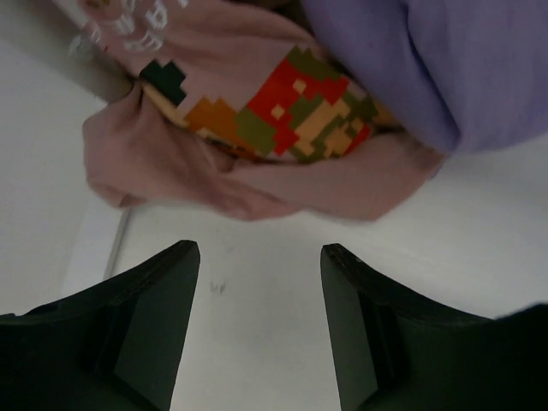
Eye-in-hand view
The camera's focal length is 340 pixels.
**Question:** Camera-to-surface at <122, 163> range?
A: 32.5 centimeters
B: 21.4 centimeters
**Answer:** B

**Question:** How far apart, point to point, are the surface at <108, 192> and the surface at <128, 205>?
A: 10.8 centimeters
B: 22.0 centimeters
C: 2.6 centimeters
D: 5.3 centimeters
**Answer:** C

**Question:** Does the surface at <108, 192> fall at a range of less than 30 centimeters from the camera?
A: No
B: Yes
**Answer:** B

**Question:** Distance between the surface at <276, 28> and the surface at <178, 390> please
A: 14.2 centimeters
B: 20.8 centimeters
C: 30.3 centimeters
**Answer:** C

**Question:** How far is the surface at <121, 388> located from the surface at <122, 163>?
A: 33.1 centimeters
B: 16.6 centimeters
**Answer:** B

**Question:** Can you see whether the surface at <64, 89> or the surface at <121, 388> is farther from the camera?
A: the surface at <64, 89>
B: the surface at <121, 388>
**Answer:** A

